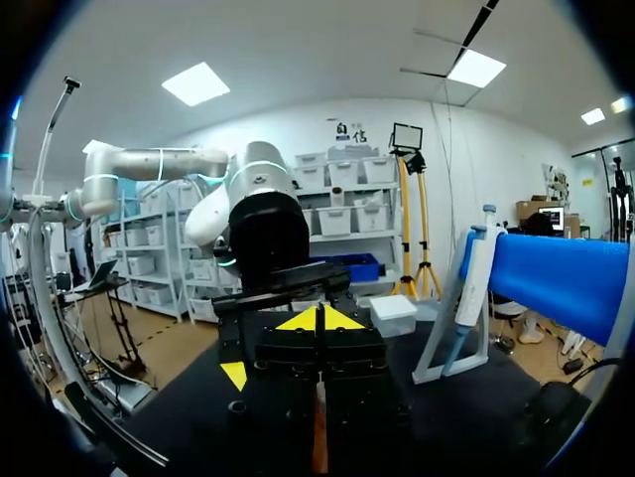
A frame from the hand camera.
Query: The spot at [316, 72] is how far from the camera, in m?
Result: around 1.732m
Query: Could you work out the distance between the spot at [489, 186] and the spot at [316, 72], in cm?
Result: around 262.5cm
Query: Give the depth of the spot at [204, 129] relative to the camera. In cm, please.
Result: around 246.0cm
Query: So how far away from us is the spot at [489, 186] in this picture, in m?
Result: around 2.148m
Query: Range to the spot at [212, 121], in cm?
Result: around 240.4cm
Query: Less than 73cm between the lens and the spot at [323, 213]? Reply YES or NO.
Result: NO
